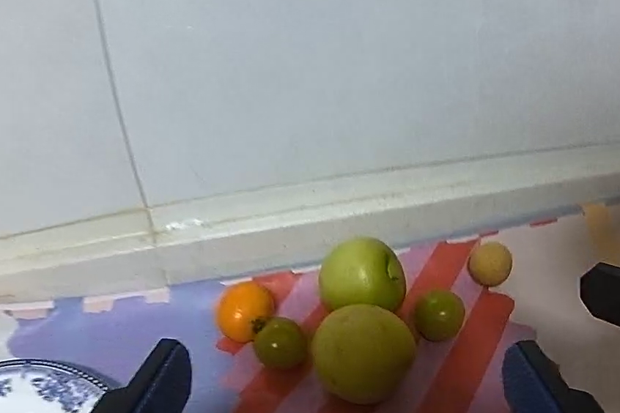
In Hebrew reading order, which of the largest orange at (x=248, y=306) or the large green fruit at (x=361, y=348) would be read last?
(a) the largest orange
(b) the large green fruit

a

Were the largest orange at (x=248, y=306) swapped with the large green fruit at (x=361, y=348), would the largest orange at (x=248, y=306) move toward the right side of the frame?
(a) yes
(b) no

a

